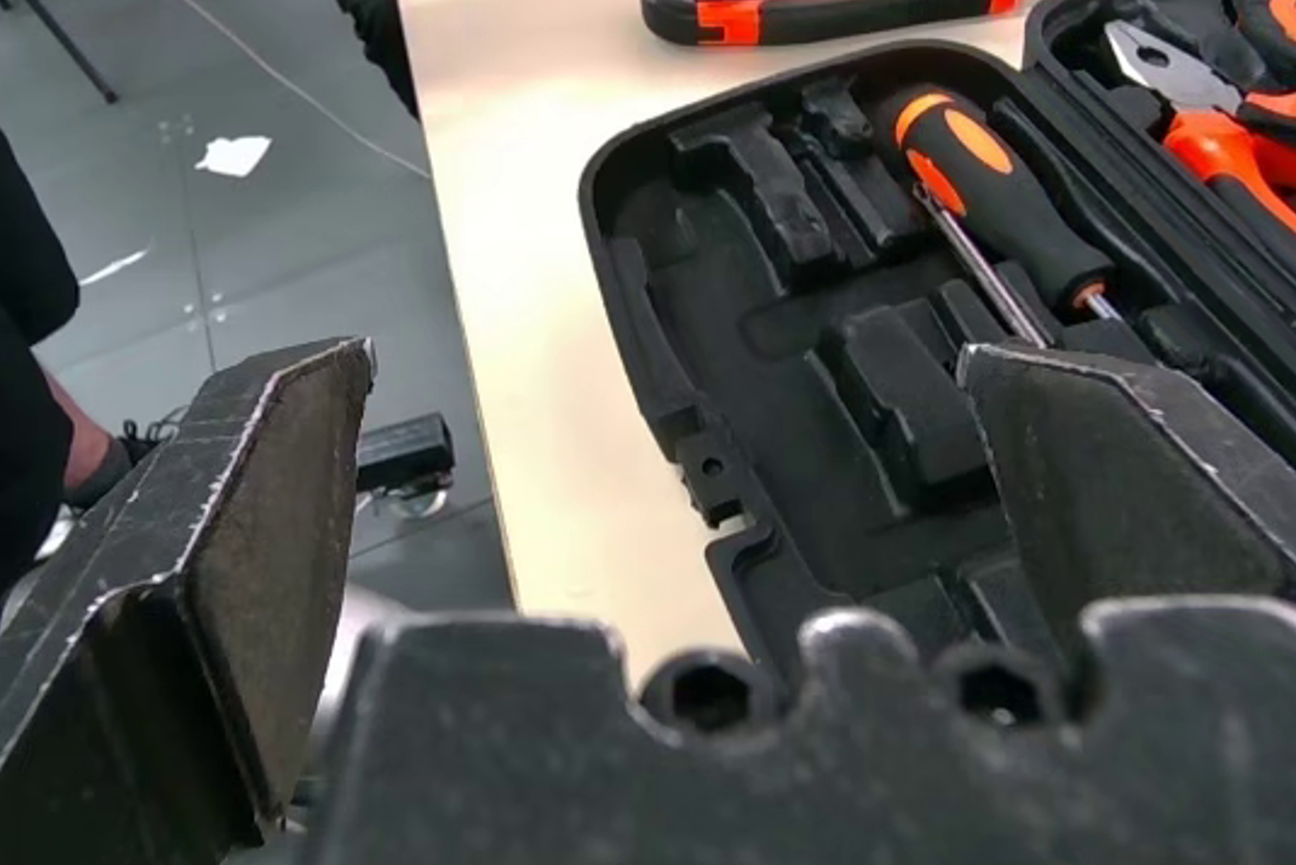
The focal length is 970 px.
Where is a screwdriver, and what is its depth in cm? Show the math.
Pixel: (1004, 207)
Edges: (977, 234), (1037, 181)
Size in the image = √((1037 − 977)² + (234 − 181)²) = 80 px
Physical size ≈ 2.1 cm
Distance = focal length × physical size ÷ size in the image = 970 × 2.1 ÷ 80 = 25.5 cm
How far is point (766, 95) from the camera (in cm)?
29.4
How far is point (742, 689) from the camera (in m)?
0.052
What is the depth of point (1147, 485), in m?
0.071
